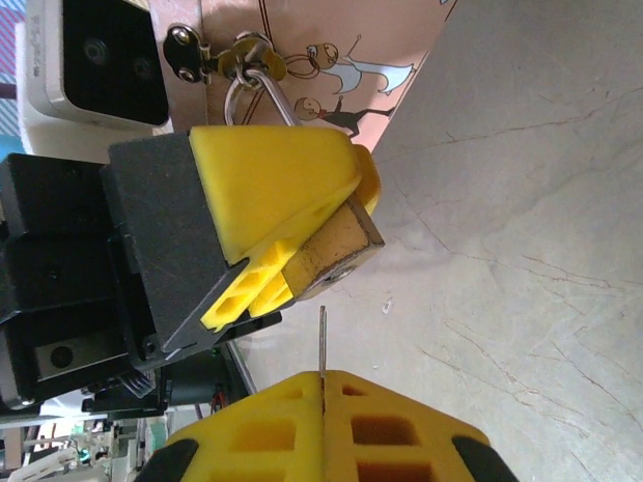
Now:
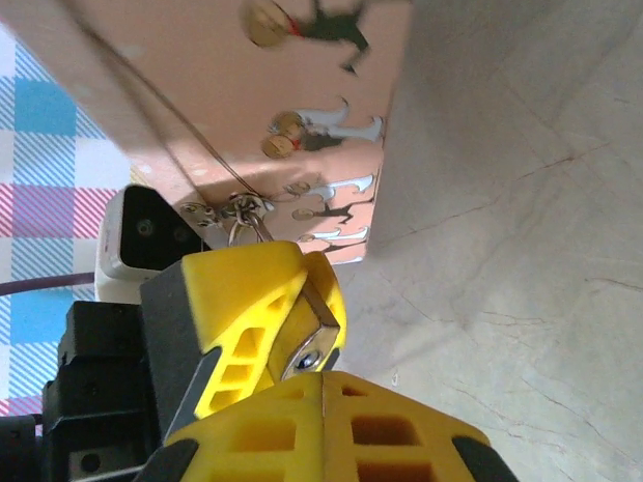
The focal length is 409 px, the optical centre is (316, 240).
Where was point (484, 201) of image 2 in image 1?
[570, 114]
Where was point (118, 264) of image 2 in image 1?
[60, 101]
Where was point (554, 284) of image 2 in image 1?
out of view
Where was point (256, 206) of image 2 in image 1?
[265, 51]
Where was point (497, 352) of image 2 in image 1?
[528, 307]
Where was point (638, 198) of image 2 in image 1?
out of view
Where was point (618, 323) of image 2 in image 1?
out of view
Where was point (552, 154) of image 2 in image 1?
out of view
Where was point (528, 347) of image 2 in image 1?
[575, 311]
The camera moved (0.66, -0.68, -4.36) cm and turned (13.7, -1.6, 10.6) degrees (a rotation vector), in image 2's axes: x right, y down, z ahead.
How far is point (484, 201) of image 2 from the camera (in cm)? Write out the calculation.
Same point in image 1: (570, 114)
Lens distortion: small
With the camera's turn undone = (570, 114) rotated by (-13.7, 1.6, -10.6) degrees = (554, 171)
Parallax in x = 554 - 484 = 70 px
Pixels from centre = 554 - 316 = 238 px
Depth = (focal length * move right - pixels from centre * move ahead) / parallax = (409 * 0.66 - 238 * (-4.36)) / 70 = (269.94 - (-1037.68)) / 70 = 1307.62 / 70 = 18.7 cm
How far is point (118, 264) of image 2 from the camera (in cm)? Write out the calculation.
Same point in image 1: (60, 101)
Lens distortion: small
With the camera's turn undone = (60, 101) rotated by (-13.7, 1.6, -10.6) degrees = (73, 250)
Parallax in x = 73 - 118 = -45 px
Pixels from centre = 73 - 316 = -243 px
Depth = (focal length * move right - pixels from centre * move ahead) / parallax = (409 * 0.66 - (-243) * (-4.36)) / (-45) = (269.94 - 1059.48) / (-45) = -789.54 / (-45) = 17.5 cm
